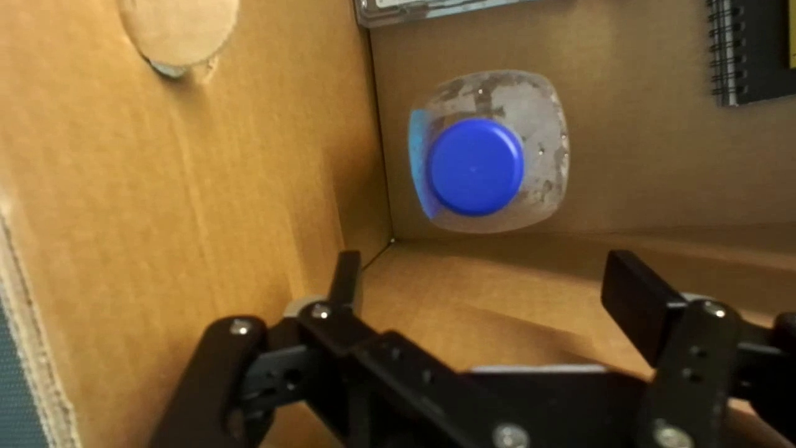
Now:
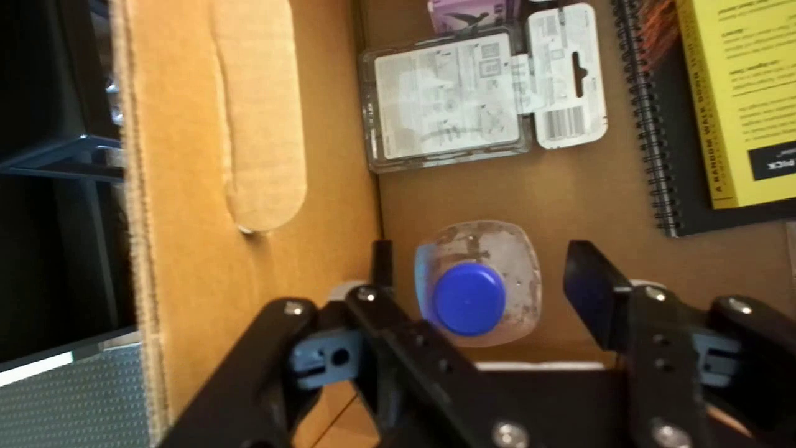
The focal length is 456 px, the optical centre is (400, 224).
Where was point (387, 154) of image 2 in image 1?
[379, 2]
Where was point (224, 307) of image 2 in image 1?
[129, 172]
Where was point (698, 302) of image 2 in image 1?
[748, 184]
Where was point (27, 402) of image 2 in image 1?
hidden
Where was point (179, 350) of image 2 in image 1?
[45, 227]
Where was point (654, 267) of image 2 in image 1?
[700, 144]
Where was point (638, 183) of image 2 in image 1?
[695, 37]
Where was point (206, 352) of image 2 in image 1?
[100, 231]
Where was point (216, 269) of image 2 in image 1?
[109, 117]
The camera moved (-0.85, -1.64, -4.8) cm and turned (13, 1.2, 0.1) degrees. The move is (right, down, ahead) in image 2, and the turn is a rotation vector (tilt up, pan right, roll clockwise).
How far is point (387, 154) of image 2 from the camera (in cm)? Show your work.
In image 1: (379, 2)
Lens distortion: small
Corrected for the turn = (379, 2) rotated by (-13, -1.2, -0.1) degrees = (371, 119)
Shift in y = 119 - 154 = -35 px
Pixels from centre = 119 - 224 = -105 px
Depth = (focal length · move down - pixels from centre · move ahead) / shift = (456 · (-1.64) - (-105) · (-4.8)) / (-35) = (-747.84 - 504) / (-35) = -1251.84 / (-35) = 35.8 cm
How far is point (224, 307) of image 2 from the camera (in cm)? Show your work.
In image 1: (129, 172)
Lens distortion: small
Corrected for the turn = (129, 172) rotated by (-13, -1.2, -0.1) degrees = (116, 276)
Shift in x = 116 - 224 = -108 px
Pixels from centre = 116 - 400 = -284 px
Depth = (focal length · move right - pixels from centre · move ahead) / shift = (456 · (-0.85) - (-284) · (-4.8)) / (-108) = (-387.6 - 1363.2) / (-108) = -1750.8 / (-108) = 16.2 cm
